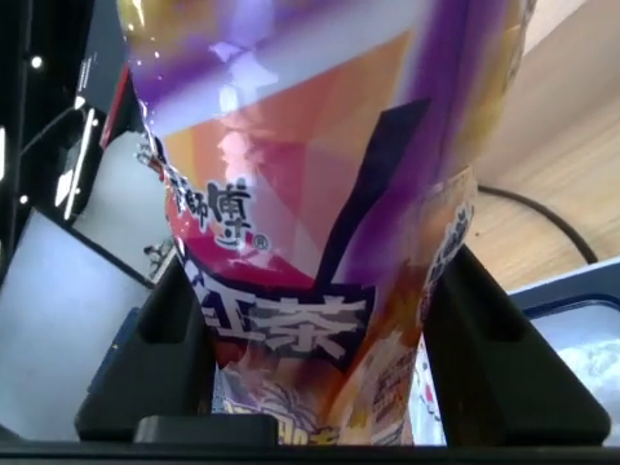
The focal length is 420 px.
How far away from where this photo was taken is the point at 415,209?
0.223 ft

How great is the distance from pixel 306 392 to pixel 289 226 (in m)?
0.041

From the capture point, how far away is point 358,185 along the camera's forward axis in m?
0.062

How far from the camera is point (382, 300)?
7.7 cm

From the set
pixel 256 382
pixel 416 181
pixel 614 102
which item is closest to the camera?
pixel 416 181

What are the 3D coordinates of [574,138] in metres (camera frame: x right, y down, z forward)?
(0.191, -0.068, 0.316)

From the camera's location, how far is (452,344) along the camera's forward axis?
89 mm

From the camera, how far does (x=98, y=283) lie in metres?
0.652

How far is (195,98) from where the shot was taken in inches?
2.25

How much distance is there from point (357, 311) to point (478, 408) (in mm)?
27

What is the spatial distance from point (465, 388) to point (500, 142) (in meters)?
0.363

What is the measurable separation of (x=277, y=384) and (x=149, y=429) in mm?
32

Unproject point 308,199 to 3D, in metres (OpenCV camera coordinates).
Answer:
(0.000, -0.005, 0.062)

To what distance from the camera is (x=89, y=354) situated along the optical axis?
2.392 ft

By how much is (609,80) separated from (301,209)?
1.129 ft

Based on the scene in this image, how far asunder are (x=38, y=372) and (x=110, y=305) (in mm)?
248

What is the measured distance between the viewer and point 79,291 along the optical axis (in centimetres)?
66.5

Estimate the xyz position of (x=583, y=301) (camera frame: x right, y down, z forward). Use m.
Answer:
(0.101, 0.026, 0.162)

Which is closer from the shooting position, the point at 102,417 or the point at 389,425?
the point at 102,417

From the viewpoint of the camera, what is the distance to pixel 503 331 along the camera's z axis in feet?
0.284

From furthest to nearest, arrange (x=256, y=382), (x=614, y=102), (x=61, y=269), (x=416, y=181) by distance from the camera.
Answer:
1. (x=61, y=269)
2. (x=614, y=102)
3. (x=256, y=382)
4. (x=416, y=181)

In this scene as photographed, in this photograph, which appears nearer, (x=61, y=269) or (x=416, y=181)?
(x=416, y=181)

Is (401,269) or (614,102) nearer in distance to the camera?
(401,269)
